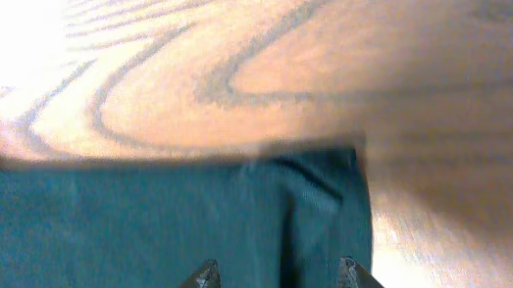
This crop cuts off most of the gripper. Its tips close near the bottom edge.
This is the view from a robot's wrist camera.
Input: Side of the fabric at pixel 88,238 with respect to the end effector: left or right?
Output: left
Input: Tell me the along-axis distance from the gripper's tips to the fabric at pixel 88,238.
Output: about 10.7 cm
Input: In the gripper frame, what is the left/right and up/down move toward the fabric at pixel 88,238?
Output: 13.1 cm to the left, 6.5 cm down
